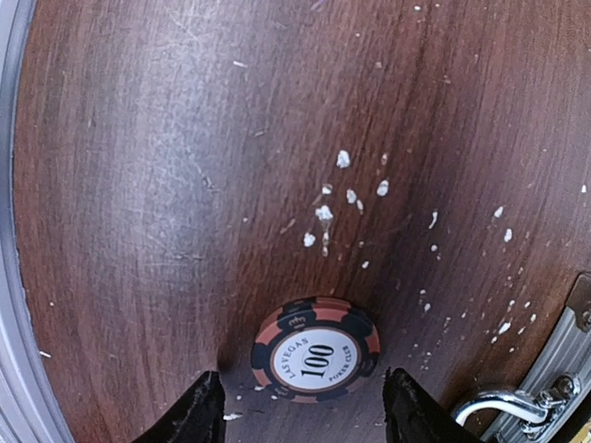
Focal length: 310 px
What's the distance from my viewpoint to point (295,52)? Reply in plain English.
Point (295,52) sits 0.069 m from the camera.
Checking: how far is point (84,65) from my camera right now? Reply in plain English.
The camera sees point (84,65) at a depth of 0.066 m.
What depth does the camera see point (350,184) at? Reply in plain English.
Point (350,184) appears at a camera distance of 0.080 m.
Is distance camera to point (267,122) smaller than 0.1 m?
Yes.
How much distance lies between point (330,134) and point (295,52), point to point? Reply in plain English.
The 3D distance between point (330,134) and point (295,52) comes to 0.023 m.
